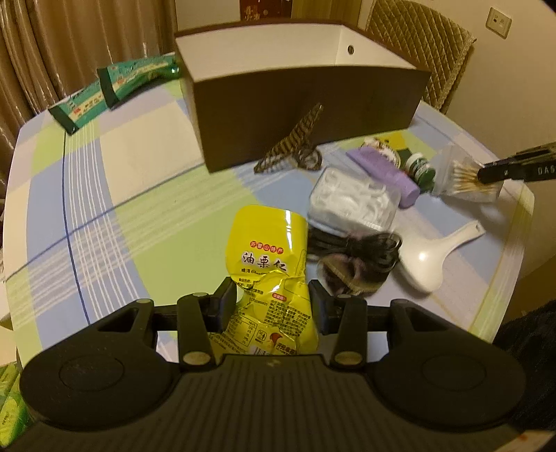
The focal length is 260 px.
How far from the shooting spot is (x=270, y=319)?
0.127 m

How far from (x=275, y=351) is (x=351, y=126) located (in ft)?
0.995

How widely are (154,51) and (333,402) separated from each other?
5.250ft

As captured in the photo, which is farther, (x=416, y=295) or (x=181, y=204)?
(x=181, y=204)

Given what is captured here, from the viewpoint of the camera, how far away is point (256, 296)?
5.18 inches

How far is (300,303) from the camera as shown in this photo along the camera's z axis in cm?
12.9

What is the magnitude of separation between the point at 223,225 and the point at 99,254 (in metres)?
0.140

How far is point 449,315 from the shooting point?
0.666 ft

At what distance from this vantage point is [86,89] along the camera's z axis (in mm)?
388

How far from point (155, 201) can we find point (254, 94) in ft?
0.521

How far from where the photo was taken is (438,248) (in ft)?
0.749

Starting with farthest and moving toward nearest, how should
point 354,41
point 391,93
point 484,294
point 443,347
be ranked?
1. point 354,41
2. point 391,93
3. point 484,294
4. point 443,347

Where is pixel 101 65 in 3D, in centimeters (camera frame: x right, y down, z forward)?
(-91.9, -83.1, 96.8)

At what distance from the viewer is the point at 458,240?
0.231 metres

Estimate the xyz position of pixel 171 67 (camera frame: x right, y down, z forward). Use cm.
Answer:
(-19.8, -29.7, 41.0)

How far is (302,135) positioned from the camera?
27.1 cm

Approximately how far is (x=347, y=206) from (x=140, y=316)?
20.4 cm

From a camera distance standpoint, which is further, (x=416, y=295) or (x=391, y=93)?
(x=391, y=93)

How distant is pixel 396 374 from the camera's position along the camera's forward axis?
0.049 meters

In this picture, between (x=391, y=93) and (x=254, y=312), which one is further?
(x=391, y=93)

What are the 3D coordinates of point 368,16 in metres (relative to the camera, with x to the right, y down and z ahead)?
(0.372, -0.803, 0.725)

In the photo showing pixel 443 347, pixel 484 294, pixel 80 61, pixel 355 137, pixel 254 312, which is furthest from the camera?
pixel 80 61

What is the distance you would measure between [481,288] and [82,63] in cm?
167.5
